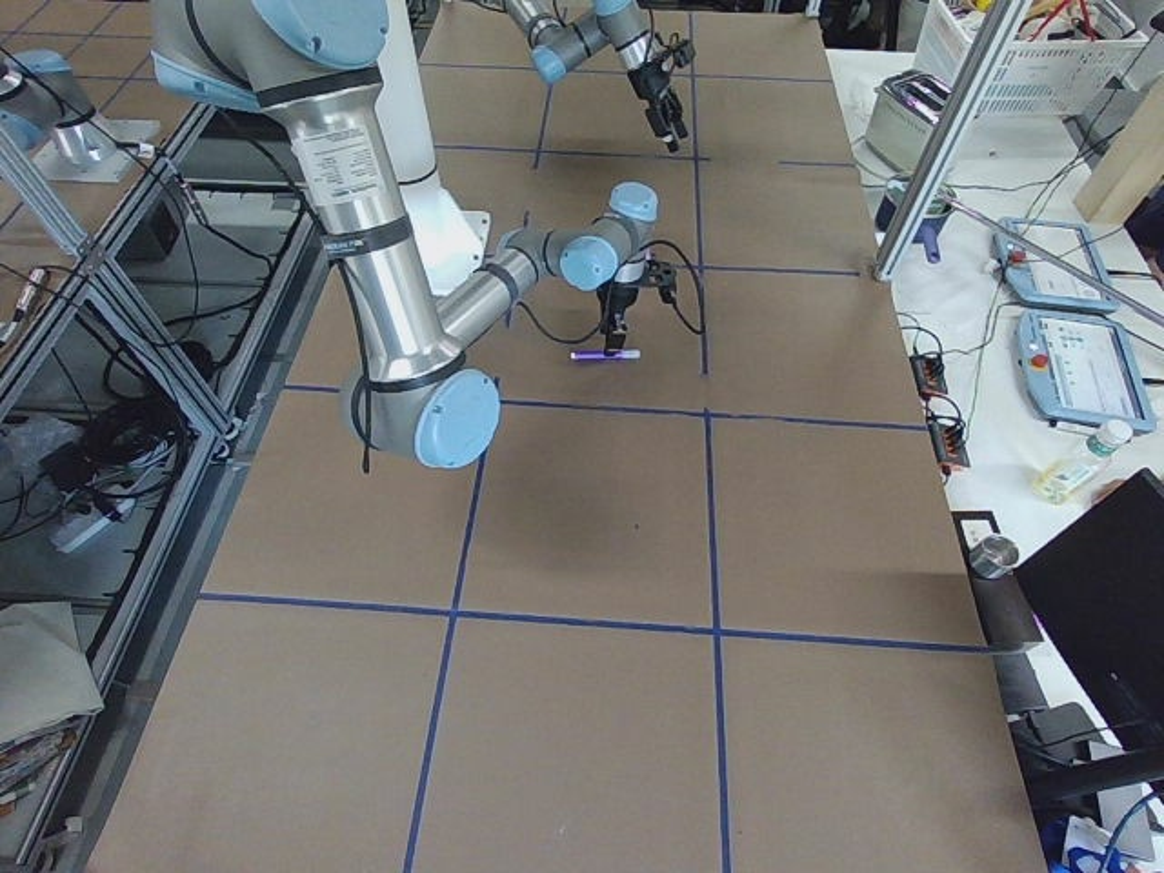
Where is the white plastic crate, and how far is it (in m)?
(1059, 57), 1.844 m
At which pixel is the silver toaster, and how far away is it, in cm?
(906, 108), 174.8 cm
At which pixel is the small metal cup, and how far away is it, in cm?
(995, 557), 108.9 cm
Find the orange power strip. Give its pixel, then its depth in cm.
(930, 373), 137.9 cm
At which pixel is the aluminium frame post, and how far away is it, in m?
(961, 124), 1.136 m
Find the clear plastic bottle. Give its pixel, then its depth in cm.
(1059, 482), 121.2 cm
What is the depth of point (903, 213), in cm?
132.3
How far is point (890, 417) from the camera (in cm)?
123.3
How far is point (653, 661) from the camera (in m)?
0.982
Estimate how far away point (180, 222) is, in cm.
256.6
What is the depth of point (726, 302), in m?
1.403
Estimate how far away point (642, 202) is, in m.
1.031
